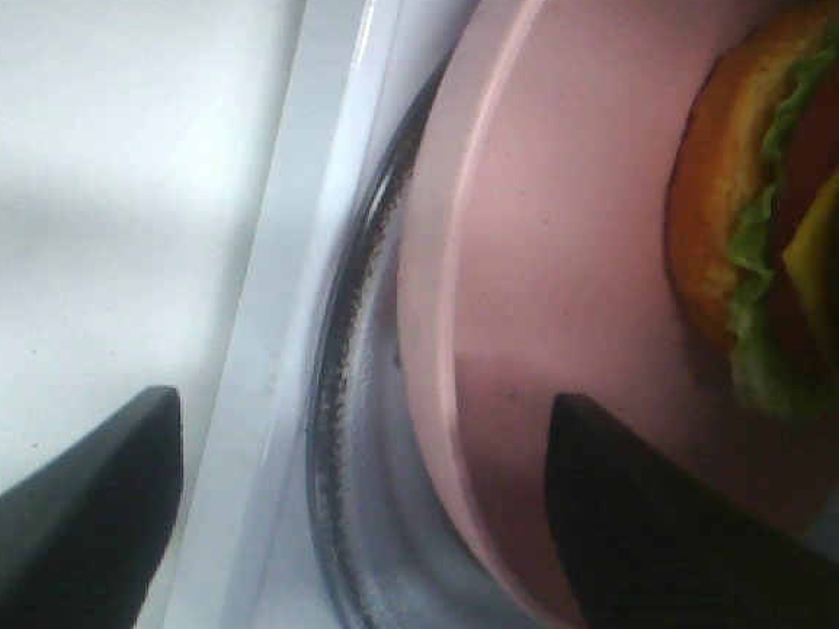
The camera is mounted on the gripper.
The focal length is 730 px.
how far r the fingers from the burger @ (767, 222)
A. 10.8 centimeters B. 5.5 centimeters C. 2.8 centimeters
A
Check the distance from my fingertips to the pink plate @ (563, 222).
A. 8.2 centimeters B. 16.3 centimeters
A
